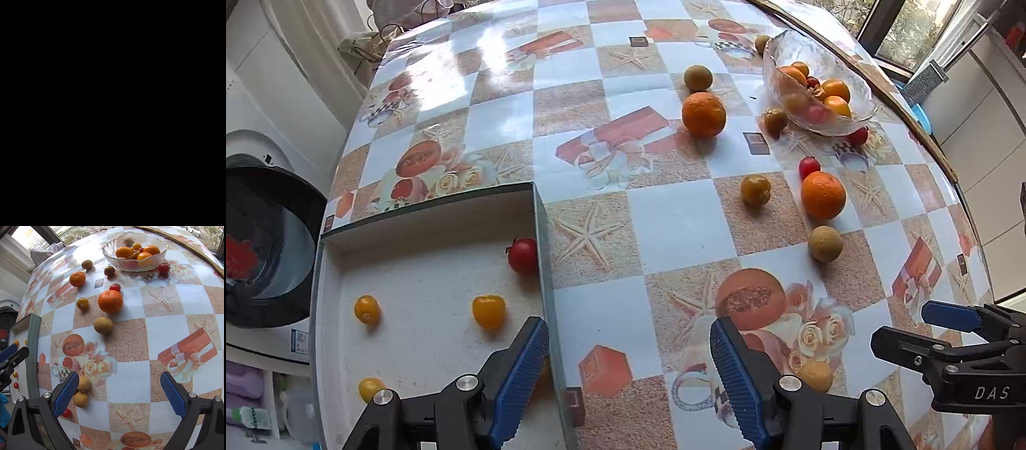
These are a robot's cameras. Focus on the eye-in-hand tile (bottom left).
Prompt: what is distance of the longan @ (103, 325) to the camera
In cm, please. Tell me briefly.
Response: The estimated depth of the longan @ (103, 325) from the camera is 14.4cm.

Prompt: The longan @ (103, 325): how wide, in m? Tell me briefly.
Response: To grasp the longan @ (103, 325), the gripper must open about 0.029m.

